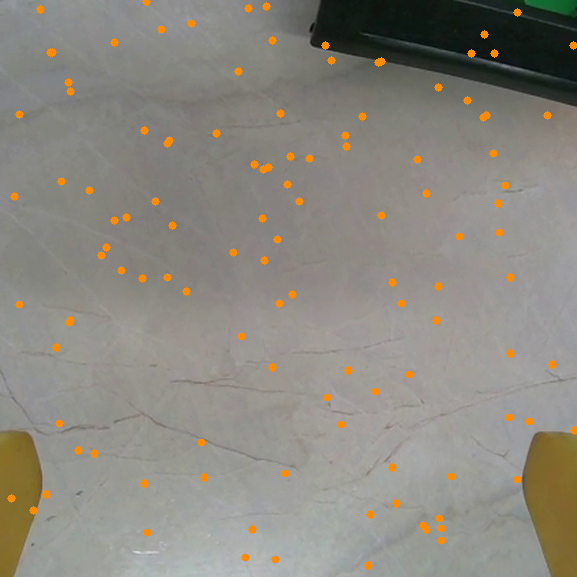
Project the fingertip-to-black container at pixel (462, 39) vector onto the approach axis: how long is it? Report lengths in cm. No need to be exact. 13 centimeters
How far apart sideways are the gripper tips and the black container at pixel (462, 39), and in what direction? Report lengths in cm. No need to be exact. Right by 6 centimeters
